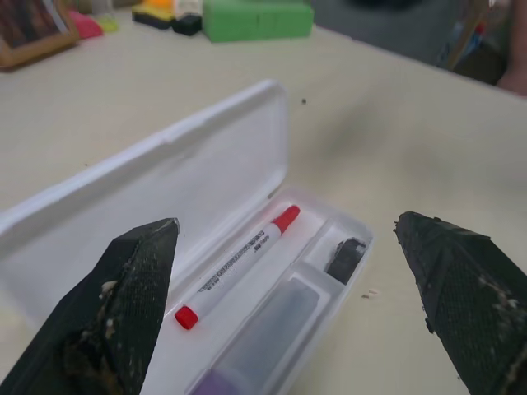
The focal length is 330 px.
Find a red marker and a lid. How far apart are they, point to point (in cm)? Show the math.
Red marker: at (203, 300), depth: about 21.5 cm
Lid: at (203, 172), depth: about 21.5 cm
Gap across the image: about 8.5 cm
Depth gap = 21.5 - 21.5 = 0.0 cm
Total distance = sqrt(gap across the image^2 + depth gap^2) = sqrt(8.5^2 + 0.0^2) = 8.5 cm
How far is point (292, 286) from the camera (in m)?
0.232
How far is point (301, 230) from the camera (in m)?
0.271
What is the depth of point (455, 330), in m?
0.073
